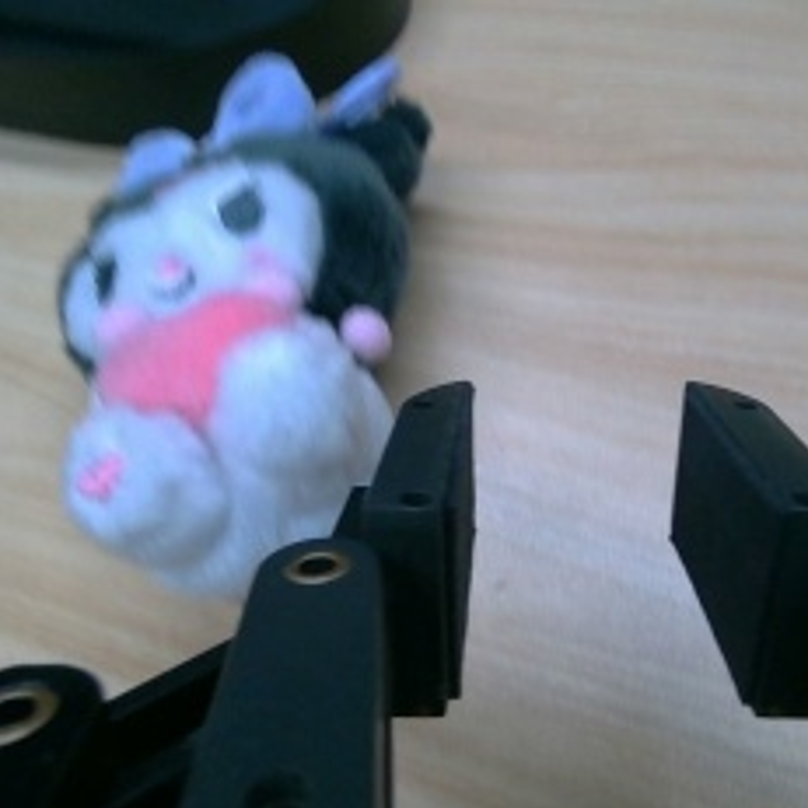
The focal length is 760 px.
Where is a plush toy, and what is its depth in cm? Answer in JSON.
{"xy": [232, 274], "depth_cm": 13.7}
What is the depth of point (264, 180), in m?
0.146
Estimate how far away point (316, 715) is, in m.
0.053
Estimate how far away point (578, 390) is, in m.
0.174
